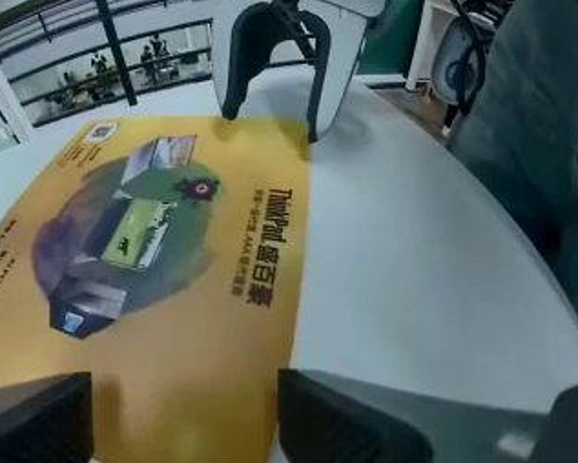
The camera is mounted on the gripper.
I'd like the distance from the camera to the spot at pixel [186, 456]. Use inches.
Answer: 3.6 inches.
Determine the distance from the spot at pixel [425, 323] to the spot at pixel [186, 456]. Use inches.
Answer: 5.4 inches.
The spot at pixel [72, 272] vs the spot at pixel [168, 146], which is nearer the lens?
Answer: The spot at pixel [72, 272].
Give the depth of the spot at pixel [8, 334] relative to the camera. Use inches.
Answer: 3.9 inches.
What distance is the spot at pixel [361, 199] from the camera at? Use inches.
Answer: 8.0 inches.
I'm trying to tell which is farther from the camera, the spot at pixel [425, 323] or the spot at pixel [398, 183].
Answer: The spot at pixel [398, 183].
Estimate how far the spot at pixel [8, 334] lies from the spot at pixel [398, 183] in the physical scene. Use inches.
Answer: 11.5 inches.
